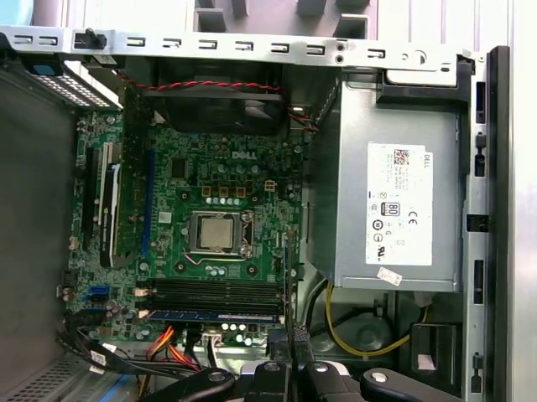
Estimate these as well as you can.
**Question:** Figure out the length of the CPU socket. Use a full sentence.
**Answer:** A ruler laid along the CPU socket would read about 6.6 cm.

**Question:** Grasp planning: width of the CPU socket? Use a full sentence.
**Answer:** Measured across, the CPU socket comes to 4.5 cm.

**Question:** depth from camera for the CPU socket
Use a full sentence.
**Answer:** The camera is separated from the CPU socket by 34.7 cm.

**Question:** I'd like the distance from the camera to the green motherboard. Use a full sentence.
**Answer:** The distance between the camera and the green motherboard comes out to 35.0 cm.

